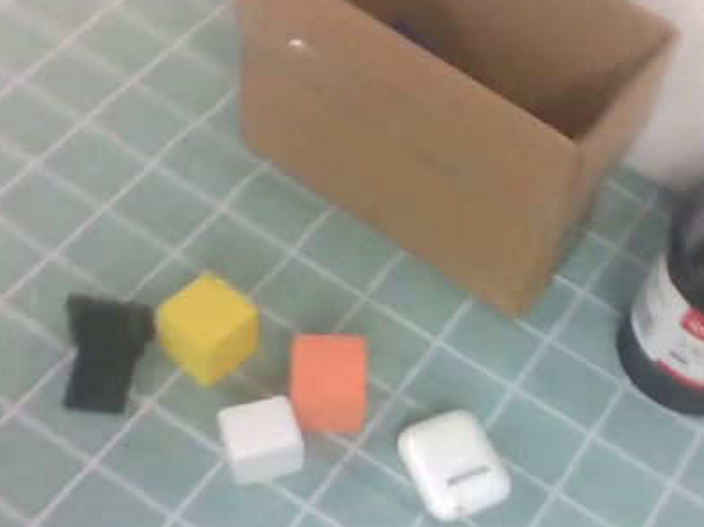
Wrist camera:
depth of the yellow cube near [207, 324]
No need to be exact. approximately 52 cm
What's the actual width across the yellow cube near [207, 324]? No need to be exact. approximately 5 cm
